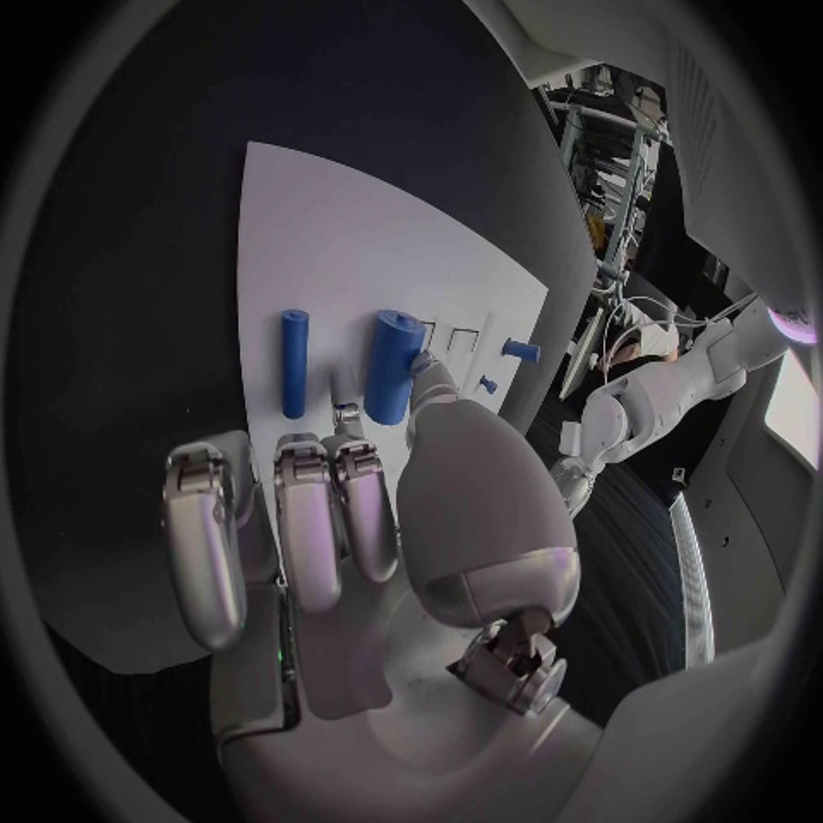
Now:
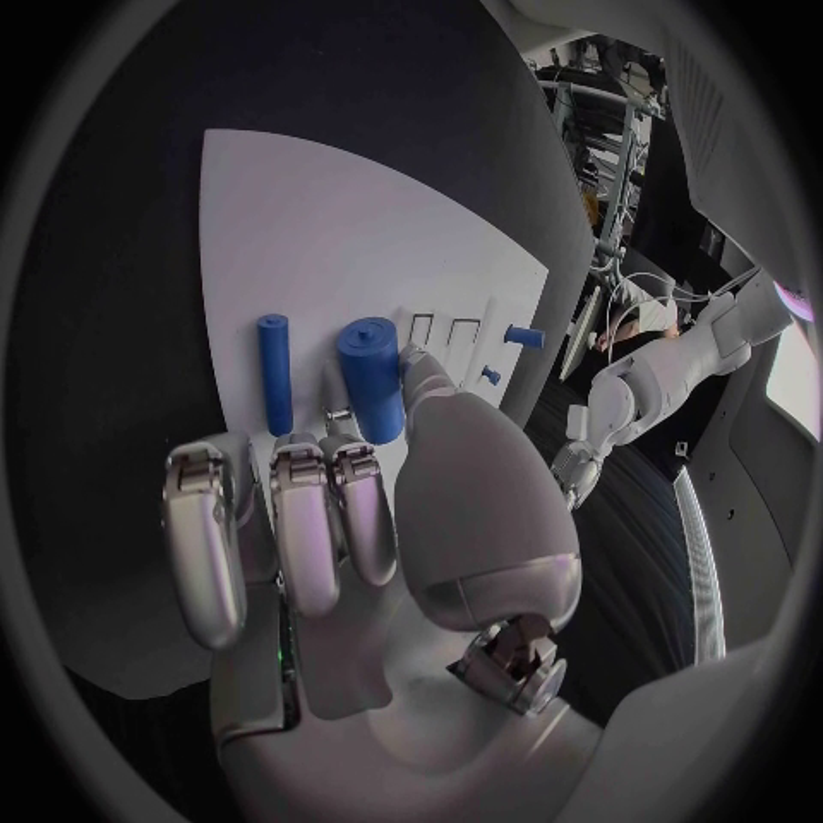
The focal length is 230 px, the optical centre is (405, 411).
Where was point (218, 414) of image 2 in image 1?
[239, 394]
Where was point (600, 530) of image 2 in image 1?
[593, 549]
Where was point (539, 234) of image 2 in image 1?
[539, 254]
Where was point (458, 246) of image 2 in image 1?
[462, 262]
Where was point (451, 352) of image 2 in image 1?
[451, 359]
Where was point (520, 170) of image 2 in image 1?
[523, 194]
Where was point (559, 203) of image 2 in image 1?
[561, 225]
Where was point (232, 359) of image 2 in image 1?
[257, 345]
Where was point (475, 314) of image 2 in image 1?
[475, 325]
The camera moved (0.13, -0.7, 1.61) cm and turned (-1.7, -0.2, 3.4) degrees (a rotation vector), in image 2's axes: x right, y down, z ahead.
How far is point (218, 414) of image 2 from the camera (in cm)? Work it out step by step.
In image 1: (239, 394)
Lens distortion: too large to triangulate
Depth ≈ 9.8 cm
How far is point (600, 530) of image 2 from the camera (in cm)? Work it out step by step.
In image 1: (593, 549)
Lens distortion: too large to triangulate
Depth ≈ 99.8 cm
